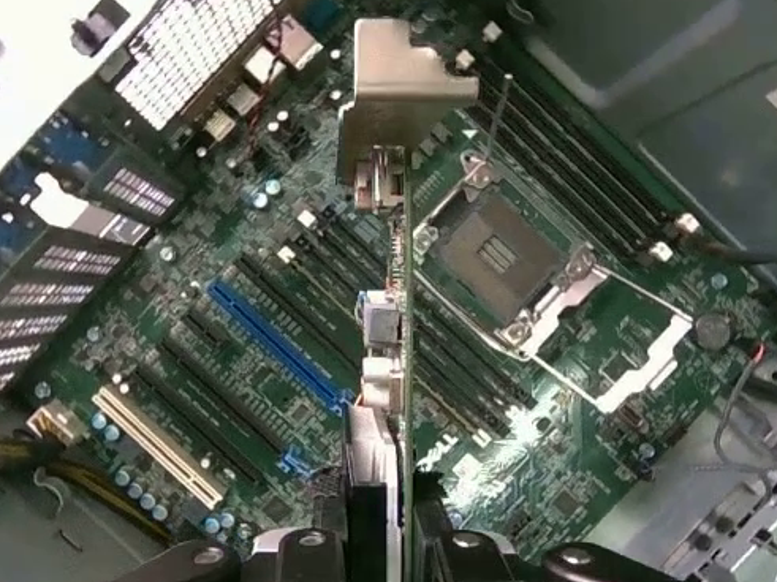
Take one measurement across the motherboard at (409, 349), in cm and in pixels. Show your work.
Actual span ≈ 30.4 cm
Edge pixels: (177, 132), (595, 523)
Span in the image = √((595 - 177)² + (523 - 132)²) = 572 px
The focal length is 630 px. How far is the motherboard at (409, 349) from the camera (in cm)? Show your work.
Depth = focal length · actual span / span in the image = 630 · 30.4 / 572 = 33.5 cm
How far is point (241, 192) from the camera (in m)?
0.335
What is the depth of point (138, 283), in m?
0.336
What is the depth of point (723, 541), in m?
0.351
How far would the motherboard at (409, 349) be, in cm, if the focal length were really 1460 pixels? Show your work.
Depth = focal length · actual span / span in the image = 1460 · 30.4 / 572 = 77.6 cm
